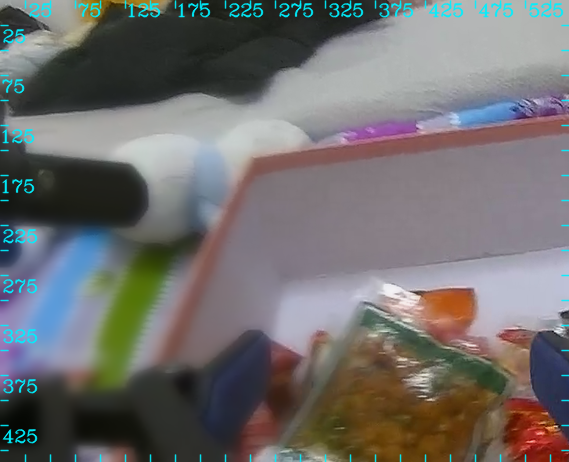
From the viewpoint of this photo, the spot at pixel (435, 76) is 0.647 metres away.
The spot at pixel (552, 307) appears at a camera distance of 0.379 metres.
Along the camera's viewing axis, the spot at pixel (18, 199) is 0.123 metres out.
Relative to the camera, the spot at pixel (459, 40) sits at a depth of 0.736 metres.
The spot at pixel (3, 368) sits 0.473 metres from the camera.
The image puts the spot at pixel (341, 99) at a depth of 0.652 metres.
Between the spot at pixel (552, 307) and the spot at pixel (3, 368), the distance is 0.461 metres.
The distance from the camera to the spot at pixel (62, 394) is 0.085 metres.
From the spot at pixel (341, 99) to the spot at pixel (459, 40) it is 0.218 metres.
